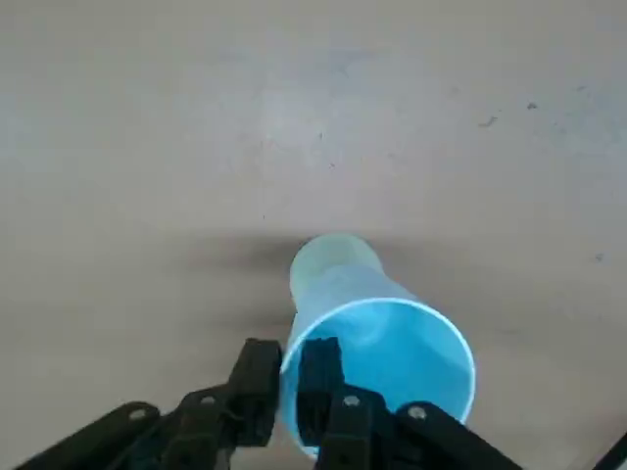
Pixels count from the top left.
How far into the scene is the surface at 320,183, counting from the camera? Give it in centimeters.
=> 29.4 centimetres
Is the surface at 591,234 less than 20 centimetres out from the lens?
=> no
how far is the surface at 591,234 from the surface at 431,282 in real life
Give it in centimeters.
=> 13.6 centimetres
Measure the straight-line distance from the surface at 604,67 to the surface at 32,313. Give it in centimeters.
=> 48.8 centimetres
